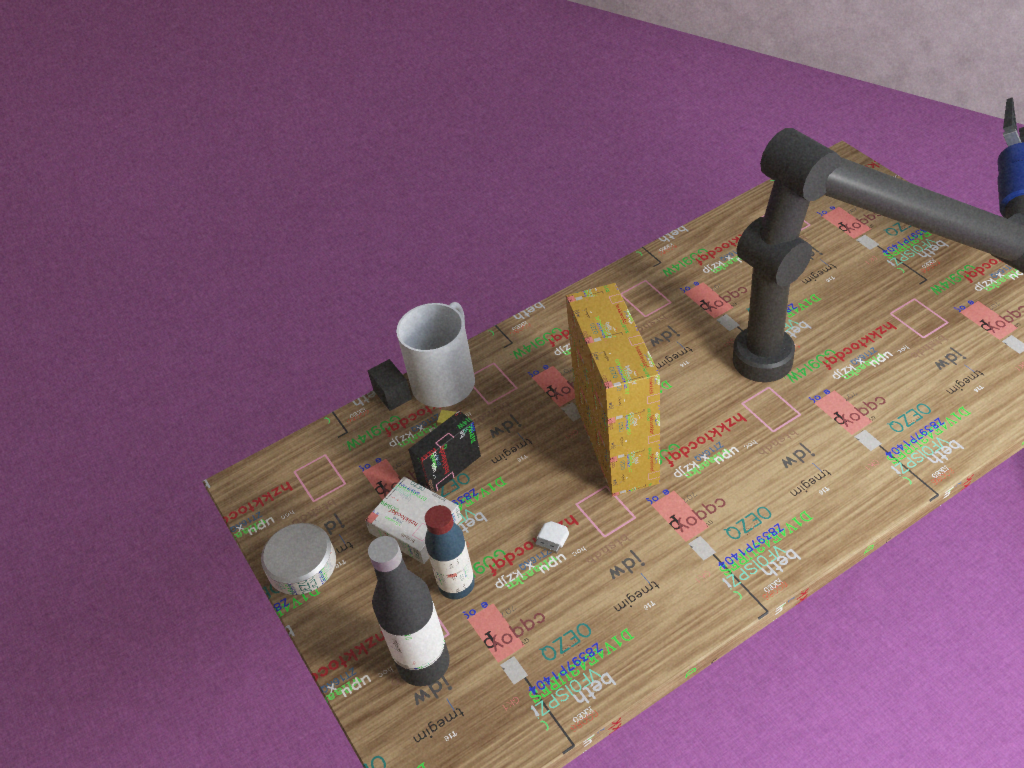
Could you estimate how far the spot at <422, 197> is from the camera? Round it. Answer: The camera is 3.1 meters from the spot at <422, 197>.
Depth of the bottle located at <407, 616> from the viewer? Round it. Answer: 1.1 meters or so.
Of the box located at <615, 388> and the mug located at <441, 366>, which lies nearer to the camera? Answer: It looks like the box is nearer.
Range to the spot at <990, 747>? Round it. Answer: Around 1.9 meters.
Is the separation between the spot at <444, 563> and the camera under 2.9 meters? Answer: Yes.
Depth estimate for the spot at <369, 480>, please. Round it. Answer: I'd say 1.4 meters.
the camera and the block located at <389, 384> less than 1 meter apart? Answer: No.
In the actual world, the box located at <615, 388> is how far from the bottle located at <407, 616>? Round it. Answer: roughly 0.3 meters
